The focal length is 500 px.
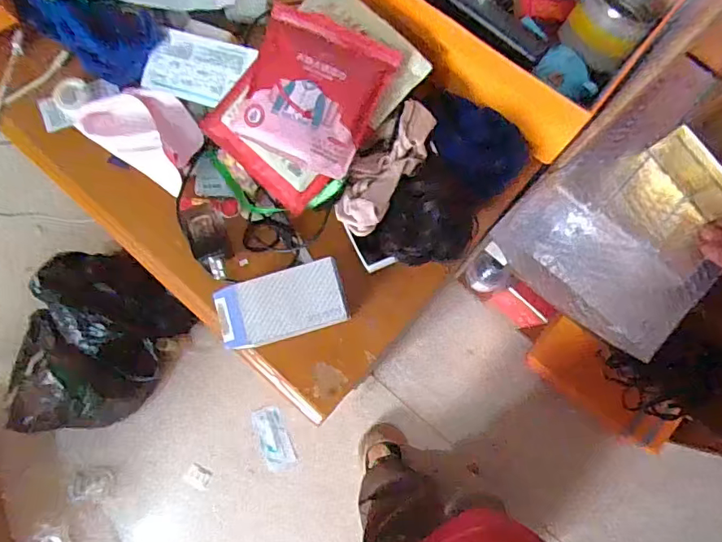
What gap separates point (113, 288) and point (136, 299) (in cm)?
5.2

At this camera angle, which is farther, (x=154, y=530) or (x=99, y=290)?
(x=154, y=530)

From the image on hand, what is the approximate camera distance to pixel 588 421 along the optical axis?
107.5 cm

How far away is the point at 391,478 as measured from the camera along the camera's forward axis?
1085mm

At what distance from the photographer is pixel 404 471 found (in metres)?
1.102

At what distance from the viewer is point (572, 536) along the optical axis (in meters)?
1.075

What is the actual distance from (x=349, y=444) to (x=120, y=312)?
56.1 cm

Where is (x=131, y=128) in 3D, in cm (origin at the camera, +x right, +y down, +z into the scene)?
(-24.9, -15.5, 54.7)

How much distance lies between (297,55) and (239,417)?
0.880 meters

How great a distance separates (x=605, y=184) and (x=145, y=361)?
3.156ft

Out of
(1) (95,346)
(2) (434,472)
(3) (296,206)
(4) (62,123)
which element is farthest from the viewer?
(2) (434,472)

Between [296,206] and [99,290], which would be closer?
[296,206]

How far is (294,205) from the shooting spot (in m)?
0.485

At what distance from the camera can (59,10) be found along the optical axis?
52.8 cm

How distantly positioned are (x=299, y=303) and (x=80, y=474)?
0.918 meters

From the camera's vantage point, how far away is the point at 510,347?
44.59 inches

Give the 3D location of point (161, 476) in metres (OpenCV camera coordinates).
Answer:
(-0.448, 0.461, 1.130)

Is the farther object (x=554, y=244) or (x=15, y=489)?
(x=15, y=489)

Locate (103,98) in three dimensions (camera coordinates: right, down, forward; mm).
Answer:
(-284, -190, 556)

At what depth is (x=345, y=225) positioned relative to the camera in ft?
1.573

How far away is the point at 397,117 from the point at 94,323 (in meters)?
0.805

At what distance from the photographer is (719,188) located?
44.8 centimetres

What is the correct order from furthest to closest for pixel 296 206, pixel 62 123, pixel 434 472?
pixel 434 472, pixel 62 123, pixel 296 206
